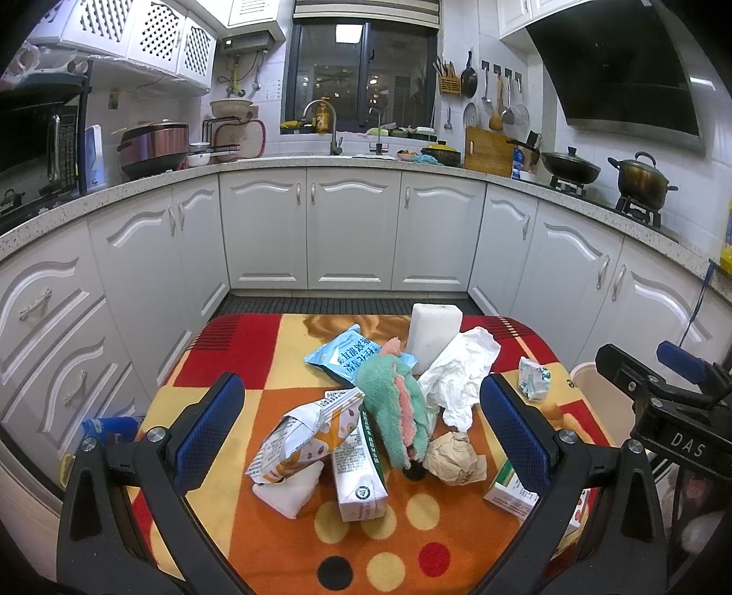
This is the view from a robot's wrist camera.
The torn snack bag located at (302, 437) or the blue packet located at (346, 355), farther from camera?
The blue packet.
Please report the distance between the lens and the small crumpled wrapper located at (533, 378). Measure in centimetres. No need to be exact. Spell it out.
Thirty centimetres.
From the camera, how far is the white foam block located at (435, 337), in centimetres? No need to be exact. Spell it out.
Thirty-two centimetres.
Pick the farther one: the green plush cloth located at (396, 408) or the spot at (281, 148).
The spot at (281, 148).
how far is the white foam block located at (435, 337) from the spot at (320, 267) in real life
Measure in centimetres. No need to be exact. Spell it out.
One hundred twenty-one centimetres.
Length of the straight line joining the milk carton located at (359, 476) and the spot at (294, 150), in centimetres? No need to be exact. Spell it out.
One hundred eighty-eight centimetres.
